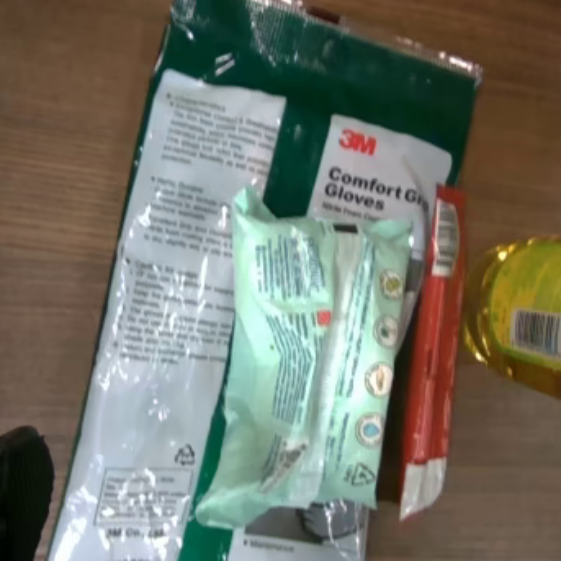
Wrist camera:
Question: Lateral shift needed to align the end effector with the slim red packet (cm)? No need to be exact.
Answer: 4 cm right

Question: How far does the pale green wipes pack @ 321,269 lie from the point of view of this shot (cm)? No need to be exact.
Answer: 19 cm

Question: If we only count the gripper's forward direction, how far is the slim red packet from the fingertips (cm)? No need to be exact.
Answer: 11 cm

